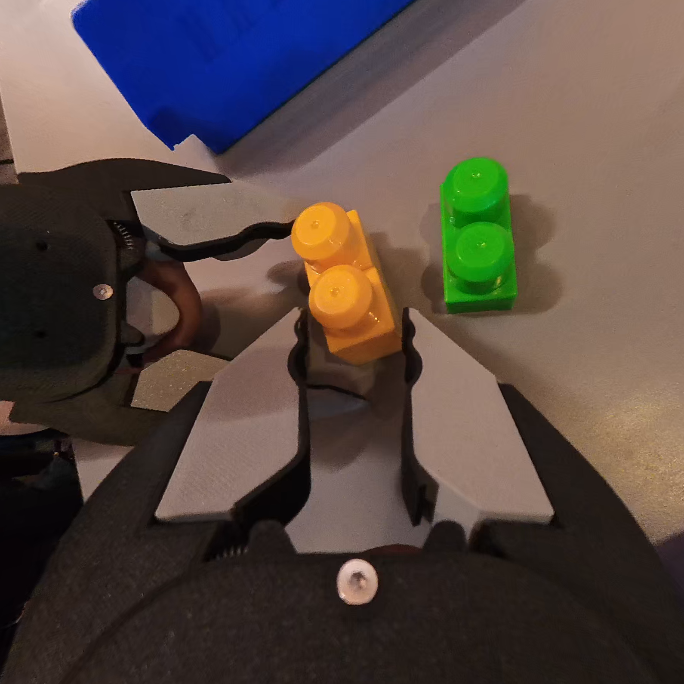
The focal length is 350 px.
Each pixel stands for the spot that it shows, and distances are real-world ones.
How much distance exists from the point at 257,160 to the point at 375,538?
0.247 m

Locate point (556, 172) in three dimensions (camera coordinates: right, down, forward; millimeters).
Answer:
(110, -87, 172)

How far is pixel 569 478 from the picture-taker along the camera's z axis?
2.63 inches

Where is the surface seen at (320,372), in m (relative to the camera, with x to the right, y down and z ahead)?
(-0.011, 0.017, 0.193)

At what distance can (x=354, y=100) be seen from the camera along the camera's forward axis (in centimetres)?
22.8

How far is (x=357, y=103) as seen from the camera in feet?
0.741

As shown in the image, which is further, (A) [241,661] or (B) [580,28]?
(B) [580,28]

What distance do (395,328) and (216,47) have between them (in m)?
0.191

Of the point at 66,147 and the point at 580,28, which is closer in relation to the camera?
the point at 580,28

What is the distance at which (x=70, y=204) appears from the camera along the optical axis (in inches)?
5.02

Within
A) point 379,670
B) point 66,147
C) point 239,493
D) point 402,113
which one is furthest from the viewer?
point 66,147

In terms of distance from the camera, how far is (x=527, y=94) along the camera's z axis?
0.614 ft

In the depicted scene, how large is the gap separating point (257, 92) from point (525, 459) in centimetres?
26.2

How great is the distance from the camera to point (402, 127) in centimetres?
21.0

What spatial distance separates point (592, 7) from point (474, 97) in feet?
0.243

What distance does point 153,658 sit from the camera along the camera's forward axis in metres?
0.043

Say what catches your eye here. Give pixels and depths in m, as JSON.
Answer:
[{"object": "orange blocks", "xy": [347, 284], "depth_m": 0.135}]

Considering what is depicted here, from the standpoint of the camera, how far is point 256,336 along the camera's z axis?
0.214 m
